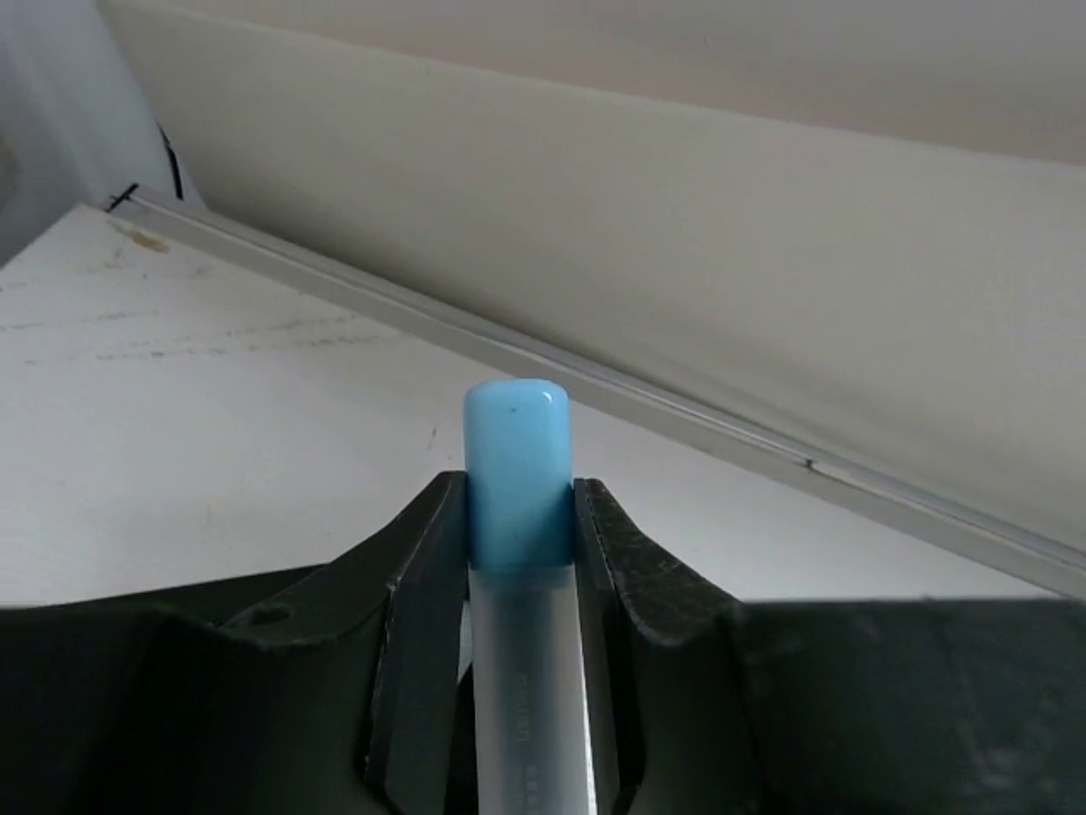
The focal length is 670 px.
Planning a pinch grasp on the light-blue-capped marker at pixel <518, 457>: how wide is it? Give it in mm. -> approximately 22 mm
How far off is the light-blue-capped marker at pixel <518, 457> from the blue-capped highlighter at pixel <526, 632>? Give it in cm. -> approximately 3.6 cm
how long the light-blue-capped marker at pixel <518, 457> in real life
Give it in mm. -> approximately 40 mm
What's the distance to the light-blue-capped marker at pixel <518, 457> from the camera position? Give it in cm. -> approximately 14.1 cm
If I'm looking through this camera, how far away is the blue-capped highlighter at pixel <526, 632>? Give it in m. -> approximately 0.138 m
